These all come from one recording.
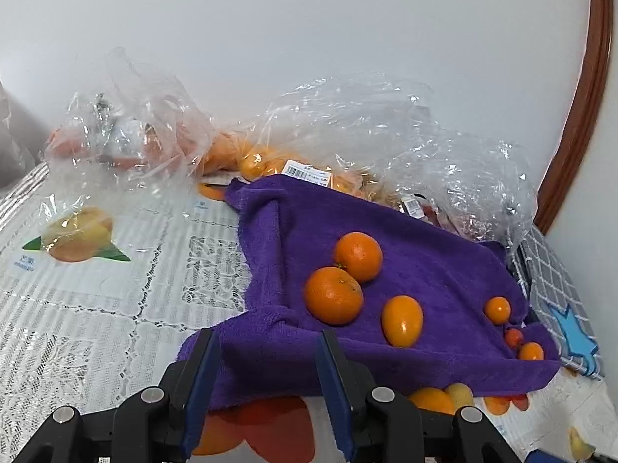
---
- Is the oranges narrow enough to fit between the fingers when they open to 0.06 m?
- Yes
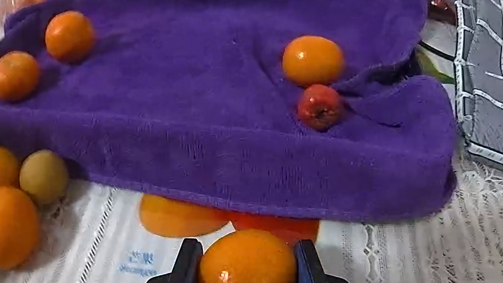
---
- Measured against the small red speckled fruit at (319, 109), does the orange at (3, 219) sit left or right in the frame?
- Left
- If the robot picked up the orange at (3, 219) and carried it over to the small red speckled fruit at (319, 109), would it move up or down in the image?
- Up
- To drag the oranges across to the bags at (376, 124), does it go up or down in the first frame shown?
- Up
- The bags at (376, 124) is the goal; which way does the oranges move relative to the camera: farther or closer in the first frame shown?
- Farther
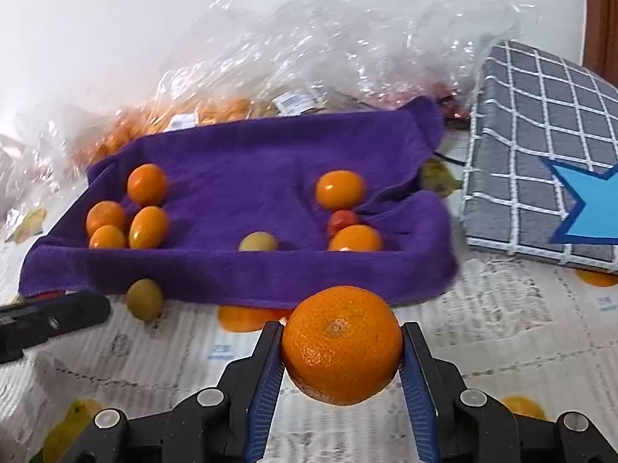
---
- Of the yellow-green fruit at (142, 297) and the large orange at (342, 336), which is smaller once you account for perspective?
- The yellow-green fruit
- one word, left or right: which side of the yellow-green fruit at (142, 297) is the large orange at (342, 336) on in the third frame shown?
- Right
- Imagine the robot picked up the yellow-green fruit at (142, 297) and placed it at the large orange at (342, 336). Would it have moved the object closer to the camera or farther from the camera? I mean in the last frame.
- Closer
